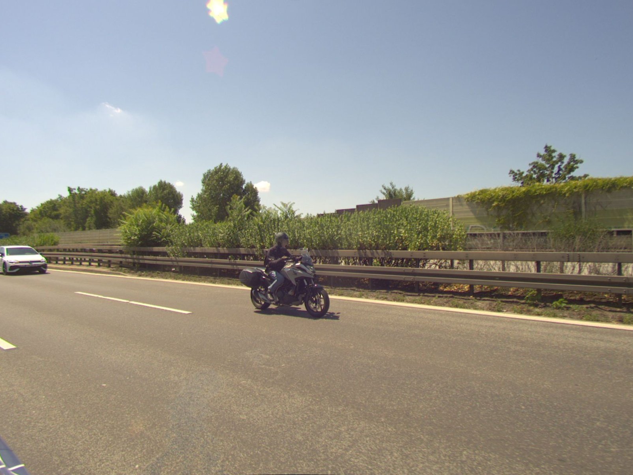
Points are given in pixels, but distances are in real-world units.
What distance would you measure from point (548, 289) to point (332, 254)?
210 inches

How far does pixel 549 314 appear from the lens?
779cm

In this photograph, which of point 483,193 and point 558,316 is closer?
point 558,316

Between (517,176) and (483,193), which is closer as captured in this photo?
(483,193)

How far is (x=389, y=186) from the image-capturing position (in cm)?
3446

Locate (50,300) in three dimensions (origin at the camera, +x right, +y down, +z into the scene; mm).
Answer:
(-7546, 1736, 10860)

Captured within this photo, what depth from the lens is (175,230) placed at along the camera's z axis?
1981cm

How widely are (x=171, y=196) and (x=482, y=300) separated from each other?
3042 inches

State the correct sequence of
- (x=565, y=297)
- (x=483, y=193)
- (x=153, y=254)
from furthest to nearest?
(x=483, y=193) > (x=153, y=254) > (x=565, y=297)

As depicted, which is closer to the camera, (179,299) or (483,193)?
(179,299)

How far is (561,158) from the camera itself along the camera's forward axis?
32.4 metres

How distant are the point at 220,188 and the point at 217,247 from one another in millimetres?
46280

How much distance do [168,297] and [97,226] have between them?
77.1m

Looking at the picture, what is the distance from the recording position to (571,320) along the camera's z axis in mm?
7522

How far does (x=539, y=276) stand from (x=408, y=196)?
25.8 metres

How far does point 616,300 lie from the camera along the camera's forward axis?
7.90 metres

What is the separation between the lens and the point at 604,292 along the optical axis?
7441 mm

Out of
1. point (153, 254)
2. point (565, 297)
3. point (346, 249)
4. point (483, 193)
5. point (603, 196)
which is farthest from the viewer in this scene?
point (483, 193)

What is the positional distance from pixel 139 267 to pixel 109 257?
2.25m

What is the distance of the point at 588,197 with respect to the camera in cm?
2482

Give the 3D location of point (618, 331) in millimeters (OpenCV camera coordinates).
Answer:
(4890, 1477, 6653)

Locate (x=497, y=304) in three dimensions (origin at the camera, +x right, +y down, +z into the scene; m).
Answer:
(3.84, 1.39, 8.61)

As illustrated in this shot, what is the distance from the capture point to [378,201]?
3563 centimetres
